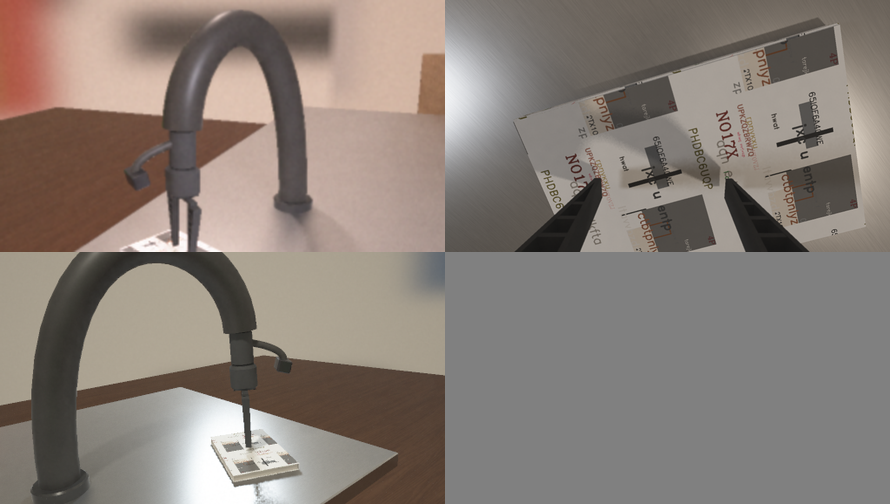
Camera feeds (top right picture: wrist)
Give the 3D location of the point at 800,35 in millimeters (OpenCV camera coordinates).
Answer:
(69, -47, 143)

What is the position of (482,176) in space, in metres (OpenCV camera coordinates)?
(-0.116, 0.032, 0.173)

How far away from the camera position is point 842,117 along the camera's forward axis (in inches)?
6.03

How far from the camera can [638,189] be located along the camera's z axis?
16.3 centimetres

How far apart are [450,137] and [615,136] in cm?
10.3

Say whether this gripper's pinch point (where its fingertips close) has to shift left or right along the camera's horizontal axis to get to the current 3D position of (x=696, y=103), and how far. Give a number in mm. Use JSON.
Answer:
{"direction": "right", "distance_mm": 18}

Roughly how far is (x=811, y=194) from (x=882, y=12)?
0.356 ft

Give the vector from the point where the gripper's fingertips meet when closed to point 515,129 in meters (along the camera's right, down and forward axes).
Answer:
(-0.089, -0.033, 0.013)

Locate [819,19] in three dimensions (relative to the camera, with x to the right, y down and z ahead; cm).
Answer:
(8.3, -5.9, 15.2)

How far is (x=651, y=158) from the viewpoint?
158 mm

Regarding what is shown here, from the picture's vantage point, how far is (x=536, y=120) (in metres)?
0.152

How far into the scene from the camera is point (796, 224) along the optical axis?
6.68 inches

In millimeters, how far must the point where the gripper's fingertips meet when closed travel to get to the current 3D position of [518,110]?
97

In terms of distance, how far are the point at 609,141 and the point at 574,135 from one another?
2.0 centimetres

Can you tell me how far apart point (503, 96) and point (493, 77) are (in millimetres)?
12

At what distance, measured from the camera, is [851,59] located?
0.158 metres

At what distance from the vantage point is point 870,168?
174 mm

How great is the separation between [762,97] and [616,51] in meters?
0.084

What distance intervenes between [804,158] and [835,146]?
1.8 cm

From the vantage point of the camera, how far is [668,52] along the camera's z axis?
0.510 ft

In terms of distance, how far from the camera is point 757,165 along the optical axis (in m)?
0.160
